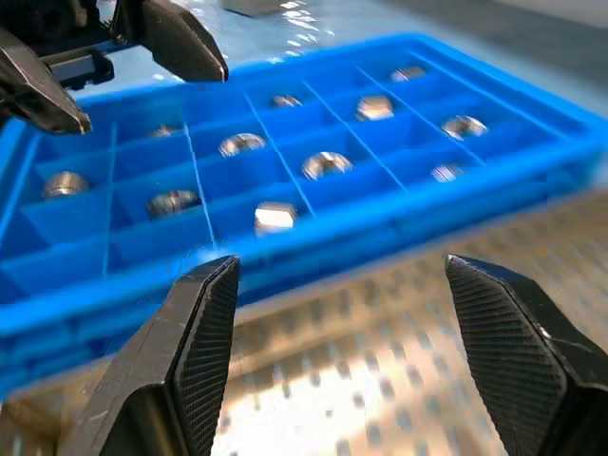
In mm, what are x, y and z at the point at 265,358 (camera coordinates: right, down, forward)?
(-16, 64, 186)

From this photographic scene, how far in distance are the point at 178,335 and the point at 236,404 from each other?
124 mm

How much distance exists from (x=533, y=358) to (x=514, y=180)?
0.513ft

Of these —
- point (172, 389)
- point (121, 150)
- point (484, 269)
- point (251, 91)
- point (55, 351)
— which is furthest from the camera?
point (251, 91)

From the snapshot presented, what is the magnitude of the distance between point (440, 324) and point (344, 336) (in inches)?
1.96

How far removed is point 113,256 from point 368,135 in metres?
0.192

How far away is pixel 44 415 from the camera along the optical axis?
5.96 inches

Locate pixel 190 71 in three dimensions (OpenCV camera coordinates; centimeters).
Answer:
(-4.9, -7.1, 16.8)

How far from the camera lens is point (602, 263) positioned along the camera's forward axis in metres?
0.209

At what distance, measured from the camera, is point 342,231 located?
0.179 meters

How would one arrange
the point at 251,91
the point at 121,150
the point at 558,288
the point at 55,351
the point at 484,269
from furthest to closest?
the point at 251,91 > the point at 121,150 > the point at 558,288 > the point at 55,351 > the point at 484,269

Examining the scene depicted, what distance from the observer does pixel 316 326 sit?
0.187 m

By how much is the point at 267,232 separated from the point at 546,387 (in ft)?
0.418

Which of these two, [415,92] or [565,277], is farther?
[415,92]

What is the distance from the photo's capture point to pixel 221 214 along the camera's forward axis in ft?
0.727

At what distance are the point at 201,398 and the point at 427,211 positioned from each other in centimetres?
15.7

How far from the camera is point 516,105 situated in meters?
0.257

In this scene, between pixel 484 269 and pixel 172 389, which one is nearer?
pixel 172 389

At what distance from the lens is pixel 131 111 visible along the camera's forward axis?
305mm

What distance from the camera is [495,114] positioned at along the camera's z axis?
0.892 feet

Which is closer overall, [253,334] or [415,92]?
[253,334]

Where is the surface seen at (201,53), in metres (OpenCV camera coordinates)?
(-0.041, -0.075, 0.158)

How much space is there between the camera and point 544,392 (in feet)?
0.208
